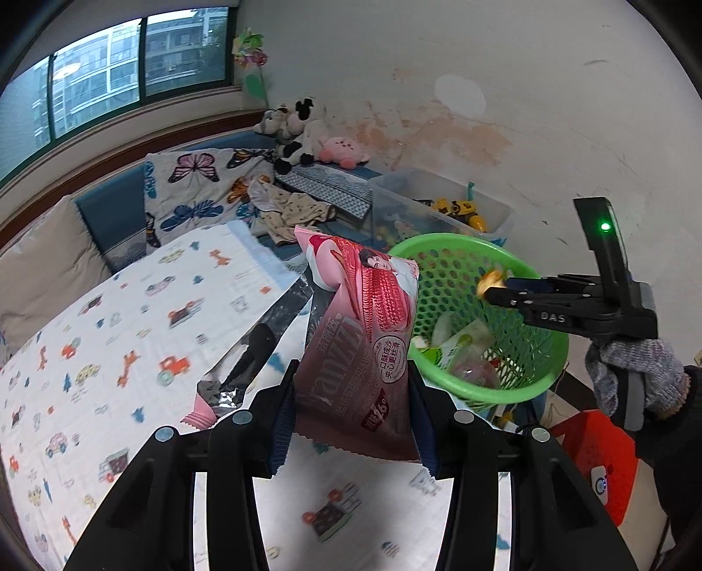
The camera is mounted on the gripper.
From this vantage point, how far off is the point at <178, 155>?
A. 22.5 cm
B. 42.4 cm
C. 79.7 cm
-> C
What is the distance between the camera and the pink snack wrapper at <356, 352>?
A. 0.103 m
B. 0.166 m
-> A
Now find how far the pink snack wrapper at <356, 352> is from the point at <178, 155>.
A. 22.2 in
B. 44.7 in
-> B
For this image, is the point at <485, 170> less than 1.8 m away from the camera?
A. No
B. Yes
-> B
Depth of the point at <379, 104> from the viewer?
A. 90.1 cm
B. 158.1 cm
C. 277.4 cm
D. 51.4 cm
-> A
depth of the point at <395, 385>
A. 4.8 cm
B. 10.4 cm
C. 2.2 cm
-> B
